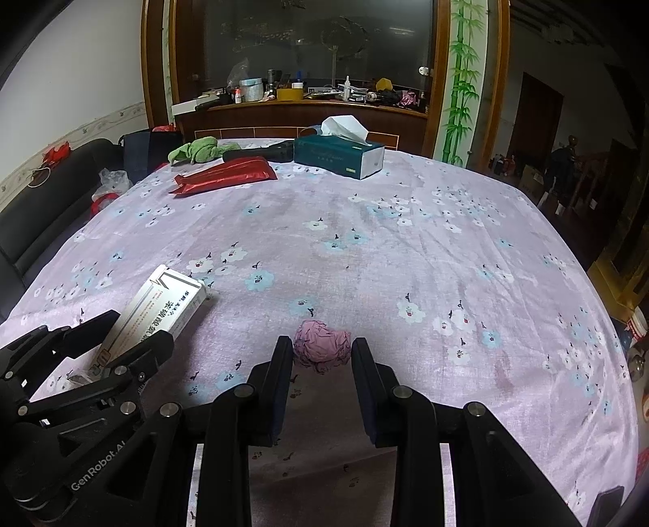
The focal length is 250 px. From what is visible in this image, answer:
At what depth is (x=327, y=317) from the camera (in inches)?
7.39

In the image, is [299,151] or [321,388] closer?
[321,388]

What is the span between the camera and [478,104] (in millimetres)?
707

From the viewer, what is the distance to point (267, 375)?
87 millimetres

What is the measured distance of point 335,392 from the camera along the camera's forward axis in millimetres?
146

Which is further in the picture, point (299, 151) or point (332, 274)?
point (299, 151)

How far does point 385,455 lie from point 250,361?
10.6 cm

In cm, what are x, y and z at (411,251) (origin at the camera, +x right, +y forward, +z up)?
(9.7, 25.0, 3.0)

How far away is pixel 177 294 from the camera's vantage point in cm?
15.3

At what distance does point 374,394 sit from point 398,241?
0.216 metres

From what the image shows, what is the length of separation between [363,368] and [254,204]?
282 mm

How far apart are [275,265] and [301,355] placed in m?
0.124

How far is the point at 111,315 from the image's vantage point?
5.18 inches

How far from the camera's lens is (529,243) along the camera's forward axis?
0.284 m

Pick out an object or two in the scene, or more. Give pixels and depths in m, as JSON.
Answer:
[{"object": "crumpled pink wad", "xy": [321, 343], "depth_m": 0.115}]

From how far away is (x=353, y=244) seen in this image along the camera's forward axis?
0.254 metres

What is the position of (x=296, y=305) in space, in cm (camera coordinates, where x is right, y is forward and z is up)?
(-1.8, 19.5, -2.0)

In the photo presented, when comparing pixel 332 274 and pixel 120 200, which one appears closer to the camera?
pixel 332 274
